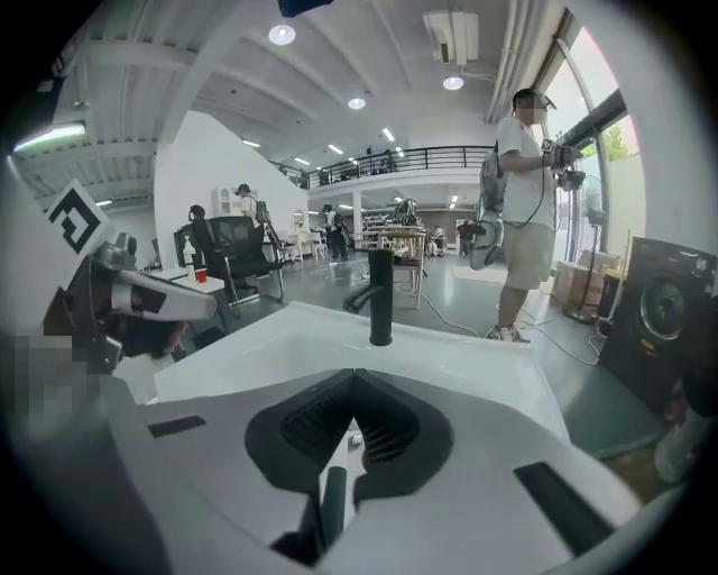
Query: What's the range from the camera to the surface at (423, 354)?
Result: ~28 centimeters
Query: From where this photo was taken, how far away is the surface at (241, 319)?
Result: ~139 centimeters
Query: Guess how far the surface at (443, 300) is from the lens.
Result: ~165 centimeters
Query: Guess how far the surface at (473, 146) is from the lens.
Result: ~355 centimeters
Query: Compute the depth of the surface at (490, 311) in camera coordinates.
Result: ~136 centimeters
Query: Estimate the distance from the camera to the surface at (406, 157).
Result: ~465 centimeters
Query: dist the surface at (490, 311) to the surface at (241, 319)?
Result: ~232 centimeters
